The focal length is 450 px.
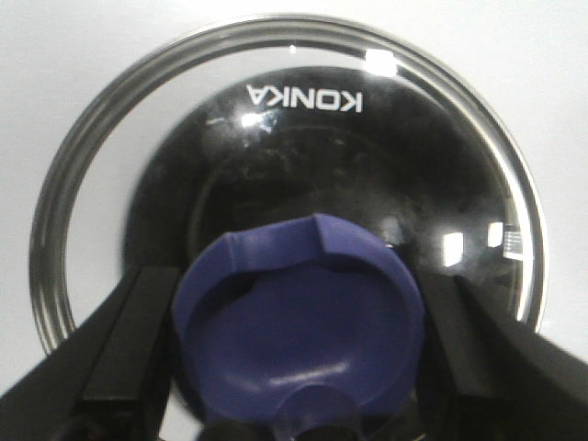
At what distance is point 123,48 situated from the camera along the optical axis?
273 mm

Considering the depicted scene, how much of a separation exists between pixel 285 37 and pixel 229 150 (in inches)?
2.01

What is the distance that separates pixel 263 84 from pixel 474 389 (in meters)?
0.139

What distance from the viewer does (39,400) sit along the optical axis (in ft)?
0.227

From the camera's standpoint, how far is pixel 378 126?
183 mm

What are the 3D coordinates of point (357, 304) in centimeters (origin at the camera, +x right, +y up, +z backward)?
(1.3, -2.2, -9.6)

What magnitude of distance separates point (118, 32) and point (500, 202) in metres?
0.234

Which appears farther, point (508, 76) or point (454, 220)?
point (508, 76)

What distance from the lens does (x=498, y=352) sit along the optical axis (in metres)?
0.083

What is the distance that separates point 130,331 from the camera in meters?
0.085

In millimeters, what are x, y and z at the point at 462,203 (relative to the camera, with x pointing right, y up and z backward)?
(68, -1, -183)

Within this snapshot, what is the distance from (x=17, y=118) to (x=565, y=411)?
0.307 m

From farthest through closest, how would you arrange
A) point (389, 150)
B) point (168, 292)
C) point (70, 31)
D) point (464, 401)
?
1. point (70, 31)
2. point (389, 150)
3. point (168, 292)
4. point (464, 401)

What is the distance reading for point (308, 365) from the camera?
0.096 metres

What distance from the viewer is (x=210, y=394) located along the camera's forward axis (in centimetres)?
9.1

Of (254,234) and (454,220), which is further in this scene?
(454,220)

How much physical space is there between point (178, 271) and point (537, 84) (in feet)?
0.896

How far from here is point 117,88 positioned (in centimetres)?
17.8

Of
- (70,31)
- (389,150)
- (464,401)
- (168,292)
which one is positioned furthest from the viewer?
(70,31)

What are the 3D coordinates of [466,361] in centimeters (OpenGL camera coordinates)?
(3.1, -2.9, -8.3)

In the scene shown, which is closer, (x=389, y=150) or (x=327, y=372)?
(x=327, y=372)

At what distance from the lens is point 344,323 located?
0.096 meters
